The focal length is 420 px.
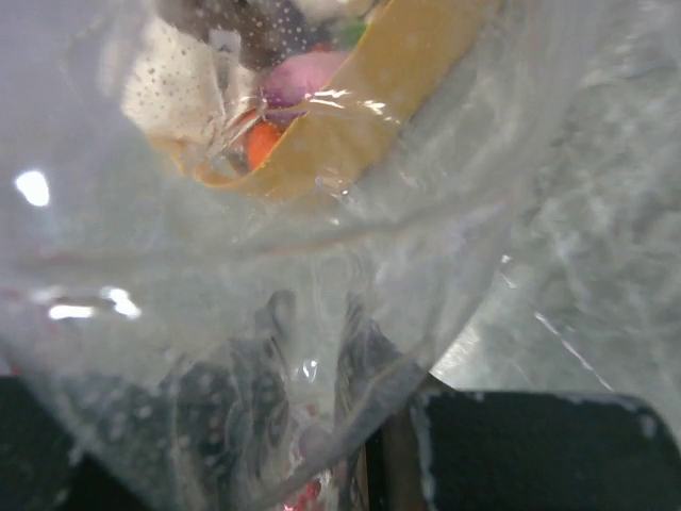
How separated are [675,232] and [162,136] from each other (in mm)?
375

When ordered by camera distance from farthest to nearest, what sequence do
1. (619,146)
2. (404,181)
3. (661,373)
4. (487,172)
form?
(404,181)
(487,172)
(619,146)
(661,373)

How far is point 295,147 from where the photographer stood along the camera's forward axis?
0.984 feet

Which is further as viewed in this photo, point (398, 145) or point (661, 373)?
point (398, 145)

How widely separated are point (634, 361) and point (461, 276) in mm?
117

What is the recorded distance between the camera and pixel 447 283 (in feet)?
1.023

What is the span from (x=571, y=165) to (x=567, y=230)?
0.147 feet

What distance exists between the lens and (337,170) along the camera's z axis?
0.337 meters

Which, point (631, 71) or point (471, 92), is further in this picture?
point (471, 92)

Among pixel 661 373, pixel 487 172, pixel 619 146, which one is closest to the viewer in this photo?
pixel 661 373

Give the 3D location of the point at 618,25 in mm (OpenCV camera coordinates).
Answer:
(189, -157, 278)

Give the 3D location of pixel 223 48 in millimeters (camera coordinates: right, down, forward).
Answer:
(-77, -139, 275)

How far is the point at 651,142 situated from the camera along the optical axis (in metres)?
0.258

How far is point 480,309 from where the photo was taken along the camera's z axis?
11.55 inches

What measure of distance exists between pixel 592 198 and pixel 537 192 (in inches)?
1.31

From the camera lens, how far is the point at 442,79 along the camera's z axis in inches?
12.92

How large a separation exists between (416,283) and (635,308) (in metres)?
0.139

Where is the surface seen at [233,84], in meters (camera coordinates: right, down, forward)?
(-0.076, -0.125, 0.299)

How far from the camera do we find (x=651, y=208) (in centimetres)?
25.3

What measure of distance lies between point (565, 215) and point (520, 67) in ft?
0.398

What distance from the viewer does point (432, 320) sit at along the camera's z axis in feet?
1.032

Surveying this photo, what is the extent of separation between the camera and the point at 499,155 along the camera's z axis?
306 millimetres
